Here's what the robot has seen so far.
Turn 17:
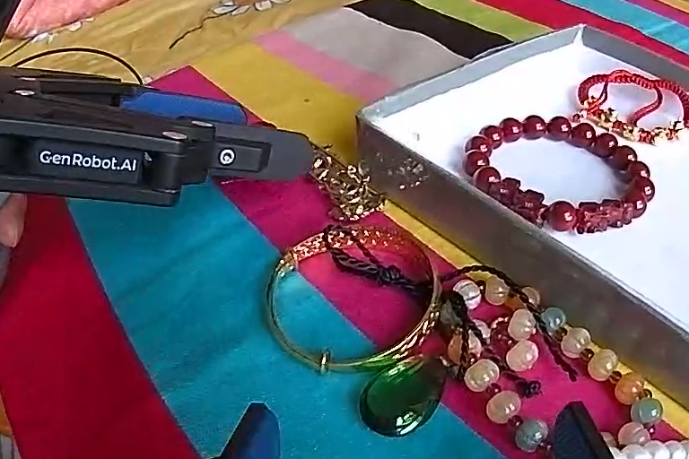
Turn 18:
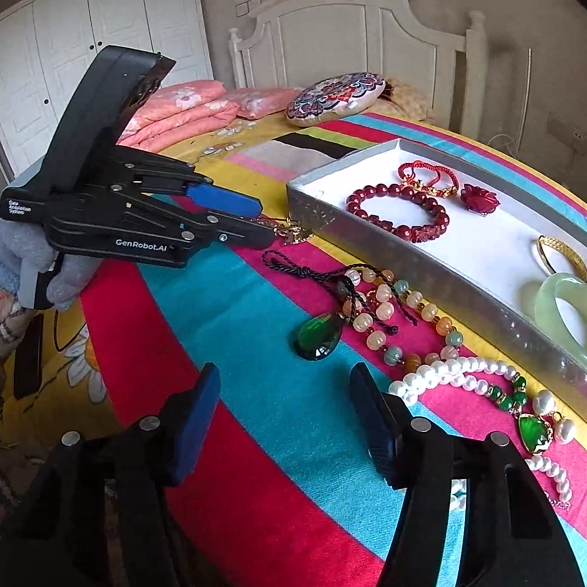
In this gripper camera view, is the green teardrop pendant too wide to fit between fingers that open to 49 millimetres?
nope
